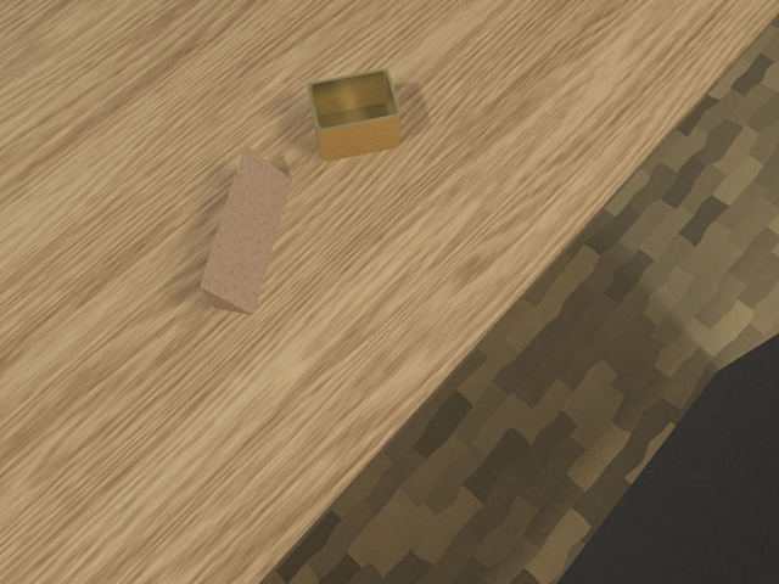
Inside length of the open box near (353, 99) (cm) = 7.0
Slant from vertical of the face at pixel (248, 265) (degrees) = 36
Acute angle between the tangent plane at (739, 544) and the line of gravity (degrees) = 0
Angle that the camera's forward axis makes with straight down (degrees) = 22
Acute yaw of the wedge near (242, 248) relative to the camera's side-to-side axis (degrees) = 79
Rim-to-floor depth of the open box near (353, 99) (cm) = 4.5
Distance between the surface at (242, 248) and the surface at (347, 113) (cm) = 17.5
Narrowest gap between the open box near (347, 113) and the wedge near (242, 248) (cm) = 3.5
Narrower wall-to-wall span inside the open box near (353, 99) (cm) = 4.8
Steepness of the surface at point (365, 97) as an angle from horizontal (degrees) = 90
